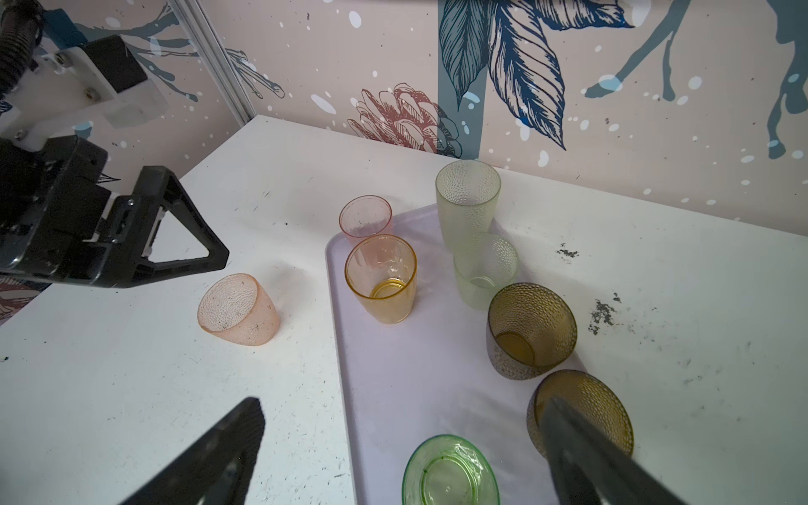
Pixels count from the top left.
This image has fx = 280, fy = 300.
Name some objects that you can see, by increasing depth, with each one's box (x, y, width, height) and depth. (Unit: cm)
- brown glass cup: [527, 369, 107, 89]; 25.7 cm
- green glass cup: [402, 435, 98, 70]; 28.3 cm
- brown glass cup: [486, 283, 91, 97]; 32.8 cm
- light purple tray: [326, 205, 232, 300]; 33.8 cm
- brown glass cup: [197, 273, 83, 73]; 38.9 cm
- clear frosted glass cup: [345, 235, 72, 89]; 39.9 cm
- clear frosted glass cup: [436, 160, 65, 93]; 40.1 cm
- pink glass cup: [339, 195, 54, 51]; 43.0 cm

